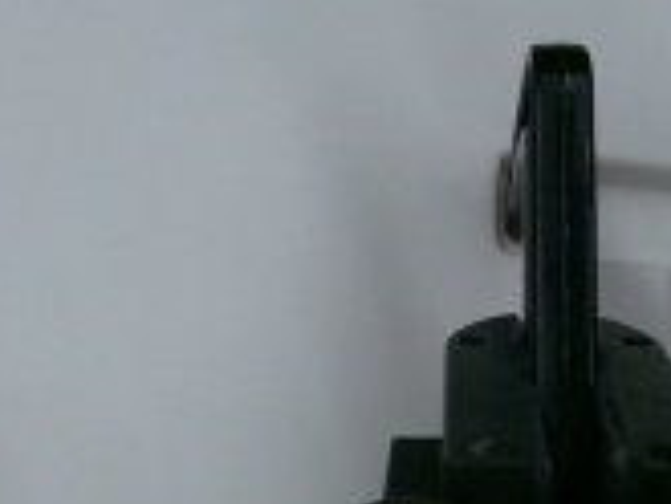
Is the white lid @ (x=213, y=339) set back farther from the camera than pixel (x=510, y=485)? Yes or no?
yes
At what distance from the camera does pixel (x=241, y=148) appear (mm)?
114 millimeters
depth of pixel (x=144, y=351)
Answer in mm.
102 millimeters
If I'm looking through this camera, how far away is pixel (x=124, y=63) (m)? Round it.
0.12 meters
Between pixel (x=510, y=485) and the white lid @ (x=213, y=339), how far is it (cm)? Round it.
4 centimeters
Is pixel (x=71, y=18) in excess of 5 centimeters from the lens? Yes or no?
yes
